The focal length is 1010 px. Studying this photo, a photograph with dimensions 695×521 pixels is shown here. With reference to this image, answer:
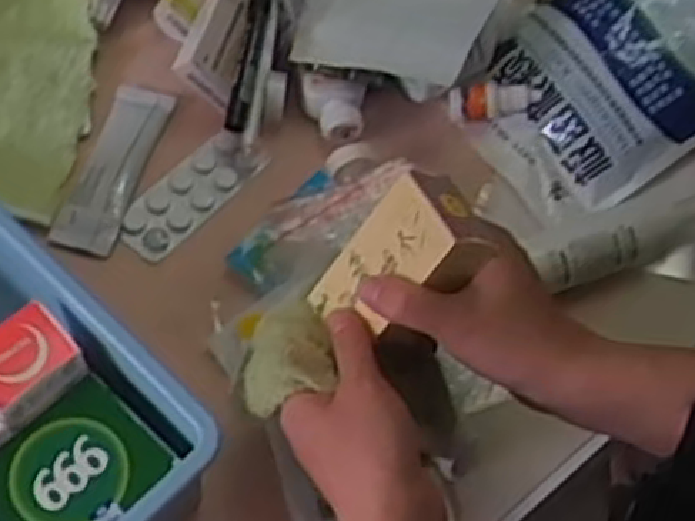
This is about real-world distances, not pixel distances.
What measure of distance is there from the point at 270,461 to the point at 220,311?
0.101 meters

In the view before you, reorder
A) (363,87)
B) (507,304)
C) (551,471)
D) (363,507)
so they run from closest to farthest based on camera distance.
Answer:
(363,507)
(507,304)
(551,471)
(363,87)

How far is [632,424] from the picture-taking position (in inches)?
19.11

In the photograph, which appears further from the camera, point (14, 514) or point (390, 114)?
point (390, 114)

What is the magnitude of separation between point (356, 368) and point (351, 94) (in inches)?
11.11

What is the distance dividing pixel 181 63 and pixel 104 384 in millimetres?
250

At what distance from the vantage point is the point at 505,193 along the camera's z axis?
0.702m

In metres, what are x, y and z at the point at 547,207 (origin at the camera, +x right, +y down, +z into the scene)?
(0.138, -0.036, 0.703)

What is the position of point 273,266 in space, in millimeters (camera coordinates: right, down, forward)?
(-48, 4, 655)

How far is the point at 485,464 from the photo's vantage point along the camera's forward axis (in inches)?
24.04

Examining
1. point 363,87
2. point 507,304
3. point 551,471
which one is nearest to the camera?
point 507,304

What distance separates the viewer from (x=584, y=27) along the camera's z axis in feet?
2.406

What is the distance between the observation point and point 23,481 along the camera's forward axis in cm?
51.1

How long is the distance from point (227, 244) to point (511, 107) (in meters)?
0.228

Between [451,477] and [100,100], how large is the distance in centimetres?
36.8

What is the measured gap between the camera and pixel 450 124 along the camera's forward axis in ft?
2.413

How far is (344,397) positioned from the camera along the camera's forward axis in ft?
1.539

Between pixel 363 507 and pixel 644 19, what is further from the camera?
pixel 644 19

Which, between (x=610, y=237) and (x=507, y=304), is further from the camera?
(x=610, y=237)

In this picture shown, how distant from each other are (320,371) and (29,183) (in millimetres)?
295

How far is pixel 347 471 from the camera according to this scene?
1.498ft

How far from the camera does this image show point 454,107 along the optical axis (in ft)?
2.389

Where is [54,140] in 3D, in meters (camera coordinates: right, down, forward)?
(-0.206, -0.084, 0.708)
